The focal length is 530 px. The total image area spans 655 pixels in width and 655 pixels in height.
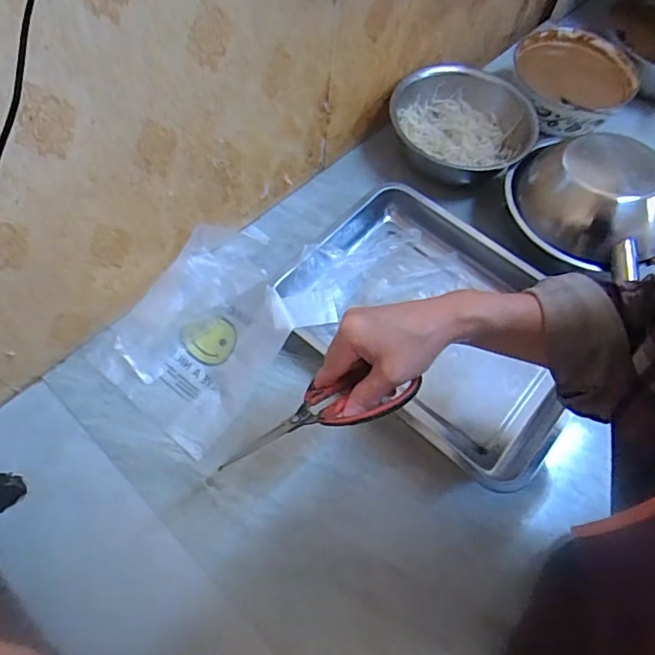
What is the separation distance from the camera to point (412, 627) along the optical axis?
560 millimetres

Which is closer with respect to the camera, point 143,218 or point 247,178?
point 143,218

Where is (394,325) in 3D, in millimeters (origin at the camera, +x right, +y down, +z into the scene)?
(55, -1, 433)

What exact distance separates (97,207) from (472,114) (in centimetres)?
63.7

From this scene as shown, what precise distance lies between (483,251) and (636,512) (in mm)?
511

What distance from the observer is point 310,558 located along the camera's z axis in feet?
1.911

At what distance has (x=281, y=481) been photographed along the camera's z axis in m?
0.622

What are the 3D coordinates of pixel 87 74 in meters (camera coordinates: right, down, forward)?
(-0.207, -0.219, 0.455)

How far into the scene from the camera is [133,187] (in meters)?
0.575

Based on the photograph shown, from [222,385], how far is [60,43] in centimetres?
39.2

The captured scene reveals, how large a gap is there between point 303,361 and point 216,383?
4.59 inches

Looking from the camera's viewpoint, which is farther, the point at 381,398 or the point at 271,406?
the point at 271,406

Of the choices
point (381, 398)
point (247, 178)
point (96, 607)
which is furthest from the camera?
point (247, 178)

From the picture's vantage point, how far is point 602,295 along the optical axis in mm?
443

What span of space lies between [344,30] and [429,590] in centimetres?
67.5

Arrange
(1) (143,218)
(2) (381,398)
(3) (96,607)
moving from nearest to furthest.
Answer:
(2) (381,398), (3) (96,607), (1) (143,218)

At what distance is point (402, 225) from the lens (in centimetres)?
78.6

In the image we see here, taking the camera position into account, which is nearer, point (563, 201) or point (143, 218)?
point (143, 218)

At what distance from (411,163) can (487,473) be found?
512mm

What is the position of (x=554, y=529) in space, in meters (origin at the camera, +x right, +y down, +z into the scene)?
(0.256, 0.228, 0.593)

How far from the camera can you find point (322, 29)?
0.630m

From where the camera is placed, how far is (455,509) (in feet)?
2.014

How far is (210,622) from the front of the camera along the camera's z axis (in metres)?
0.545
